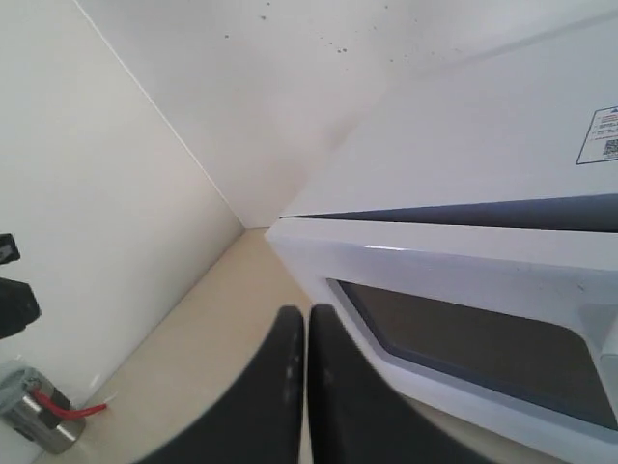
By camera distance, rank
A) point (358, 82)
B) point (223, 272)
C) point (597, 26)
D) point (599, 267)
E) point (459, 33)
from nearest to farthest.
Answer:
point (599, 267) → point (597, 26) → point (459, 33) → point (358, 82) → point (223, 272)

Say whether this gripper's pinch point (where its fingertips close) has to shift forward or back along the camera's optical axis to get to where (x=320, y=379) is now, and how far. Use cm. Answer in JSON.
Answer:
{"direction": "back", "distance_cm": 3.3}

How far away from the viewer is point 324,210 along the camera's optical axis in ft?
1.557

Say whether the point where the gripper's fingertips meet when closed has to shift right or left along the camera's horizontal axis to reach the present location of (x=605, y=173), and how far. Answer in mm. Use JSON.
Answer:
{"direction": "right", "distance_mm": 185}

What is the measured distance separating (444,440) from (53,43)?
107.0 cm

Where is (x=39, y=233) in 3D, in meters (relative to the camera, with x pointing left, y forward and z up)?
(0.490, 0.877, -0.038)

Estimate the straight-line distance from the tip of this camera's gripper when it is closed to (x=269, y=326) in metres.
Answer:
0.719

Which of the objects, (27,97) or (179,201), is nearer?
(27,97)

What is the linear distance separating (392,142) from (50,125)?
0.705m

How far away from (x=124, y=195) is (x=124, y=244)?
0.333 ft

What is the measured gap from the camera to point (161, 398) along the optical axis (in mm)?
797

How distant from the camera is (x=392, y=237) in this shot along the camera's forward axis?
354mm

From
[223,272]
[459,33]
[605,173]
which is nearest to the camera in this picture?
[605,173]

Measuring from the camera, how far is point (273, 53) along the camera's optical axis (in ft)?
2.509

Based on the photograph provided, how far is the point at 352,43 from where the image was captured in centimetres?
67.1

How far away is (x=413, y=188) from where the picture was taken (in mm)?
414

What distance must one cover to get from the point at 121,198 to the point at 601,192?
909 millimetres

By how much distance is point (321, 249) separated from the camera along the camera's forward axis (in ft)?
1.372

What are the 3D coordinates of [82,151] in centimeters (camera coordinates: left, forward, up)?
(44.7, 95.3, 12.2)

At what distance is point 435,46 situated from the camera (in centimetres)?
60.7

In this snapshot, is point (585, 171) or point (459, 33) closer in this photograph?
point (585, 171)

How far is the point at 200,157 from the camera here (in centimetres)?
110.7

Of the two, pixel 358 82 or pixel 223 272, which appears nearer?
pixel 358 82

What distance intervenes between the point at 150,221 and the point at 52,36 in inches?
16.04

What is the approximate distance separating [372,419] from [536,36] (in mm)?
570

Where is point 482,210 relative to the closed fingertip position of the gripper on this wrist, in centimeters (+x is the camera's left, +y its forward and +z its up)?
(-12.7, 22.4, 3.4)

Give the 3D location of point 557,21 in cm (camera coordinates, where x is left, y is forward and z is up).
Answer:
(-26.7, 51.2, 20.4)
